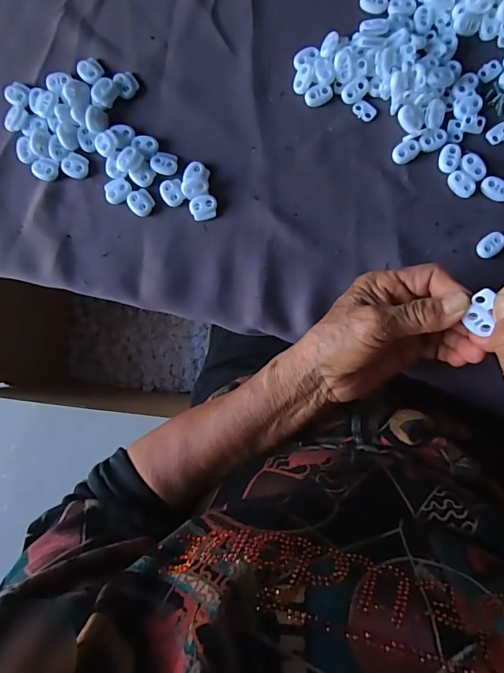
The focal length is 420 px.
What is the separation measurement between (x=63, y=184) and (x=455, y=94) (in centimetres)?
32.4

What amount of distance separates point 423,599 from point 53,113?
41.4cm

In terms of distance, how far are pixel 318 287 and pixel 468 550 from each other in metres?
0.197

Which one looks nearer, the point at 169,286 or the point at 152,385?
the point at 169,286

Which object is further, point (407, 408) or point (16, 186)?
point (16, 186)

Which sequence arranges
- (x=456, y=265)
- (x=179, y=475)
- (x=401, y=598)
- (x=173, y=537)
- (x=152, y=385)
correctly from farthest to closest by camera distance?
(x=152, y=385) > (x=456, y=265) > (x=179, y=475) > (x=173, y=537) > (x=401, y=598)

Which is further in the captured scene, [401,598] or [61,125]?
[61,125]

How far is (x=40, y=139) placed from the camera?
344mm

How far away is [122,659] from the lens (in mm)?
177

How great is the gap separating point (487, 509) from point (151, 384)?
0.667m

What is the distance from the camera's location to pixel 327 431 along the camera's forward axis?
0.309m

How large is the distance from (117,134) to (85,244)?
0.304 ft

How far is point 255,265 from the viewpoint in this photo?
0.336m

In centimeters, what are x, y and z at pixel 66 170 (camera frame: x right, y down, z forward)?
(-15.3, -13.7, 34.5)

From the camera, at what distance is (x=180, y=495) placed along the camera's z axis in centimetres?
29.5

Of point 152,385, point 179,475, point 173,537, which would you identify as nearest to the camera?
point 173,537

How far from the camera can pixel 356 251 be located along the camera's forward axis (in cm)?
33.1

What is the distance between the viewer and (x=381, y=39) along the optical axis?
0.328 metres

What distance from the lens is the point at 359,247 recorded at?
33.1cm

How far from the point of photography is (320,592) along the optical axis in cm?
19.2

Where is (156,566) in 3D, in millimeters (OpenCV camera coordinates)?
(-48, 115, 210)

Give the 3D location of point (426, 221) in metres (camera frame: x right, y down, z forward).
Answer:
(0.138, -0.090, 0.330)

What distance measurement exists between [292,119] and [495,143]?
0.526 ft
